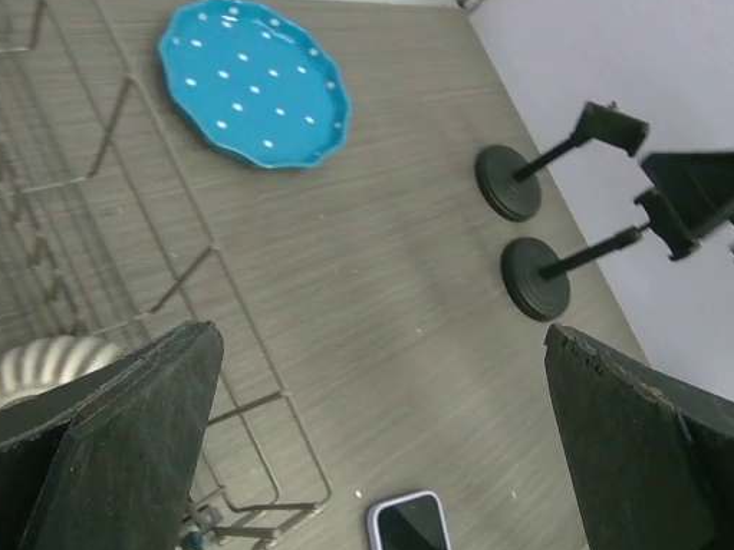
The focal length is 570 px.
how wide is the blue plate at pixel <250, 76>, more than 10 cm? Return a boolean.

True

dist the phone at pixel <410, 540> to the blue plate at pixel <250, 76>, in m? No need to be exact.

0.46

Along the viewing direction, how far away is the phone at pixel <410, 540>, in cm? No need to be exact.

48

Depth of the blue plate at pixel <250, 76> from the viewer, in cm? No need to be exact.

56

